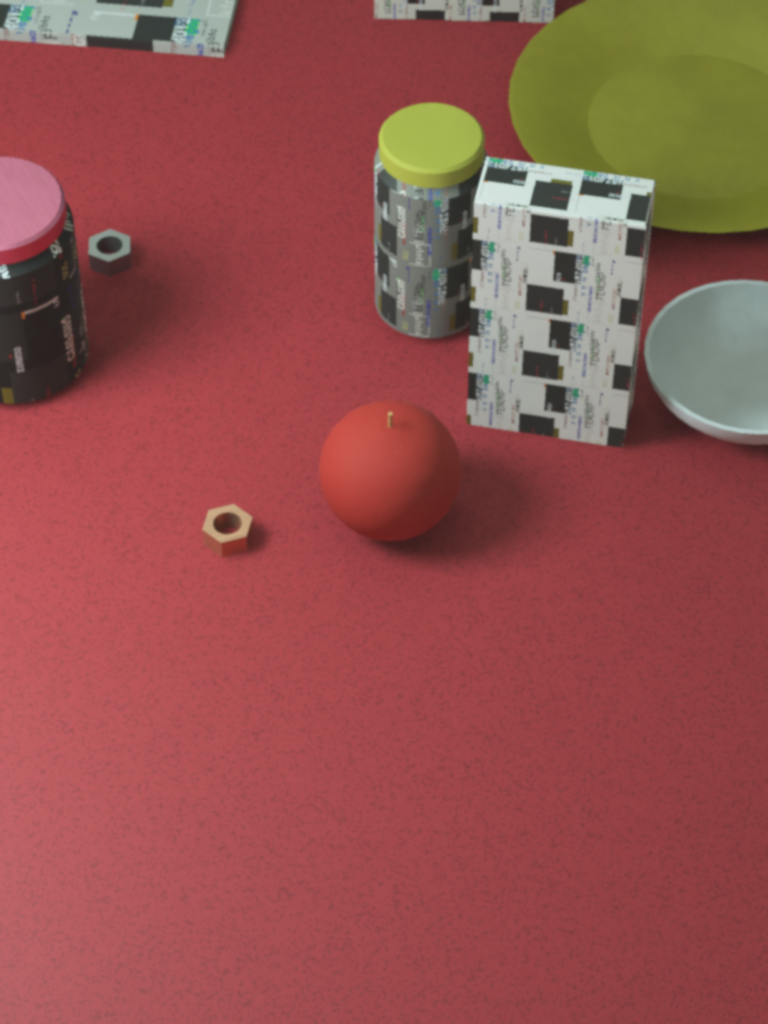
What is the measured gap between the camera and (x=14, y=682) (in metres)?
1.441

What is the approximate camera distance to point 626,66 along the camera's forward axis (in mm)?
1775

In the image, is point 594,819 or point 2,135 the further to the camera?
point 2,135

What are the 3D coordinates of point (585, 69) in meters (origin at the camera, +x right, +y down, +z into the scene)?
(0.135, -0.297, 1.766)

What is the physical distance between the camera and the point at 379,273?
1591 mm

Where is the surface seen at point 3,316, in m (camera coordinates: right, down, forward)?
(-0.219, -0.113, 1.514)

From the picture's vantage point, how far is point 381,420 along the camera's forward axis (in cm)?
146.8

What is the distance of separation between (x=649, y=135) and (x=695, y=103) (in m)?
0.046

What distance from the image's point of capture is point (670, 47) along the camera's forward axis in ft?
5.858

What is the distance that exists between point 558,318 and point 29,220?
1.001 ft

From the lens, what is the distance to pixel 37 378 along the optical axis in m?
1.559

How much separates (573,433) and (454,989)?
14.90 inches

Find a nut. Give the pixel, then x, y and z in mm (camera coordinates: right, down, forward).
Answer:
(227, 520), at (-90, 5, 1509)

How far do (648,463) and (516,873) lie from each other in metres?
0.297

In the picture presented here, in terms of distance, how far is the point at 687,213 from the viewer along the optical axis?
1668 millimetres

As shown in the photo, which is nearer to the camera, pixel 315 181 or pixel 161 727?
pixel 161 727

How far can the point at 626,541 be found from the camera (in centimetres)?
150.7

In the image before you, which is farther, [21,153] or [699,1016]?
[21,153]
